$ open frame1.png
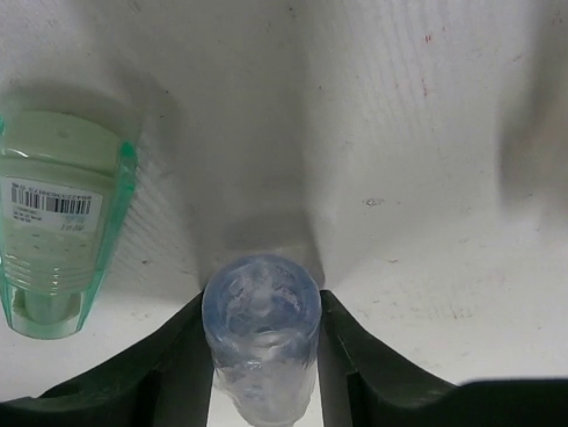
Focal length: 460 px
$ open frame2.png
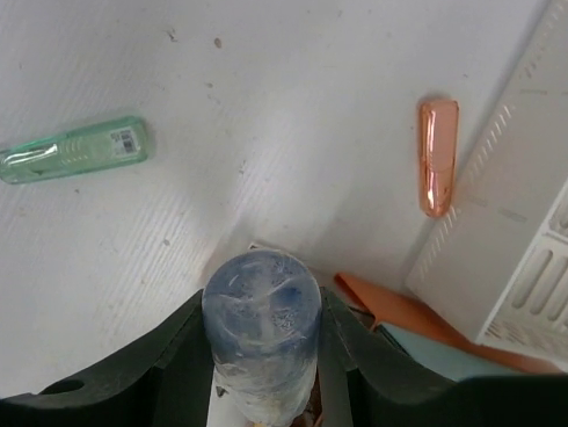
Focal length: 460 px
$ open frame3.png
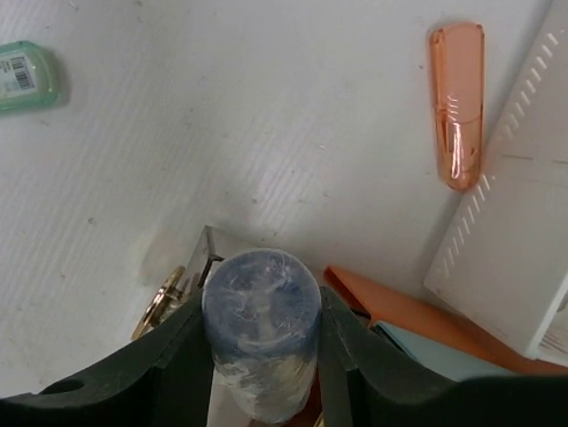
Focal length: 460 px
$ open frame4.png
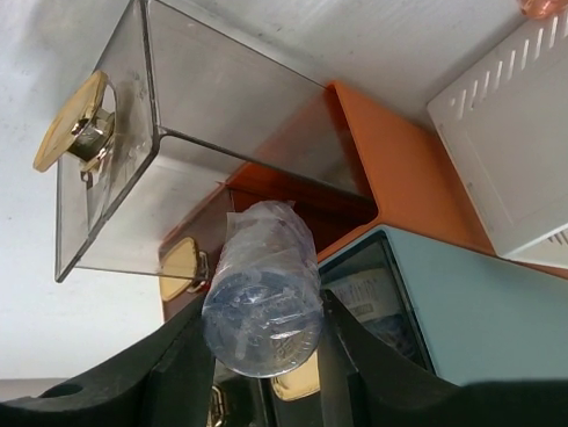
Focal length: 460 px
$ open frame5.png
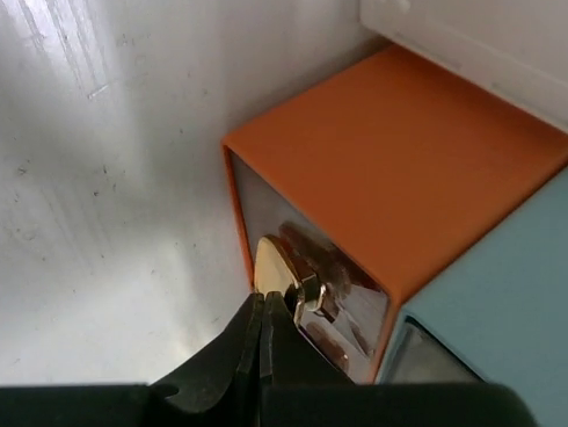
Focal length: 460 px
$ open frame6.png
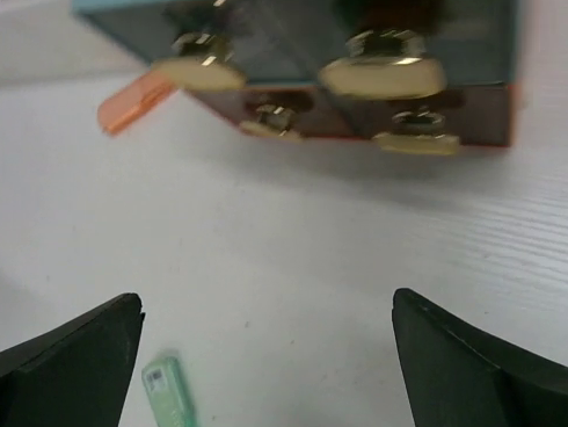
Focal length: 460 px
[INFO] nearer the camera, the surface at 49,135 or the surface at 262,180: the surface at 262,180
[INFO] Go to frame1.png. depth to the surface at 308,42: 8 cm
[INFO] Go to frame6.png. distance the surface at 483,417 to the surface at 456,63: 12 cm
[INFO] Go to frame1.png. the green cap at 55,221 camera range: 9 cm
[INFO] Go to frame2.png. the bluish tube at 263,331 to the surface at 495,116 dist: 29 cm
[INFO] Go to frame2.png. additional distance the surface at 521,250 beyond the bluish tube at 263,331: 16 cm
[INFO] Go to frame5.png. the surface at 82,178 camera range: 12 cm
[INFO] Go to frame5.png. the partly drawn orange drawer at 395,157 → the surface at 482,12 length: 4 cm
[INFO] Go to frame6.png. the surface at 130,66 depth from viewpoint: 38 cm
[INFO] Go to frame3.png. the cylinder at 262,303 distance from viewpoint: 12 cm
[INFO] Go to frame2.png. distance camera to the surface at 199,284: 32 cm
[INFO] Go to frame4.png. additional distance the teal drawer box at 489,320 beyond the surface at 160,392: 10 cm
